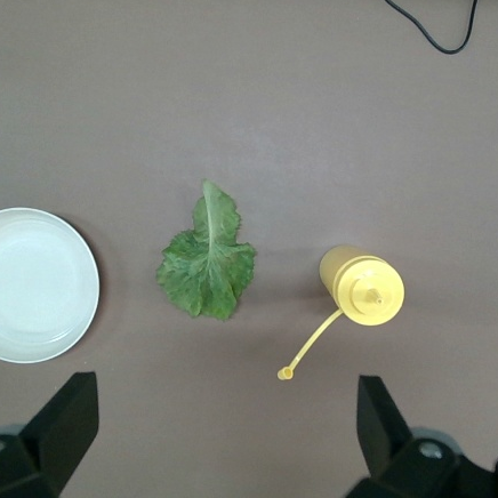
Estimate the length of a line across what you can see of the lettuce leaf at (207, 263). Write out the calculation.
Physical span ≈ 14.0 cm
Edge pixels: (181, 308), (237, 214)
Span in pixels = √((237 − 181)² + (308 − 214)²) = 109 px
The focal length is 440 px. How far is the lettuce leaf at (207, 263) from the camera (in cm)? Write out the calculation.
Distance = focal length × physical span / span in pixels = 440 × 14.0 / 109 = 56.5 cm
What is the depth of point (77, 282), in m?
0.571
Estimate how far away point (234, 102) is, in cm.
56.5
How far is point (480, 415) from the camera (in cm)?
56.7
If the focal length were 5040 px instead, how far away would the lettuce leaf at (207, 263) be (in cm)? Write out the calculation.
Distance = focal length × physical span / span in pixels = 5040 × 14.0 / 109 = 647.3 cm
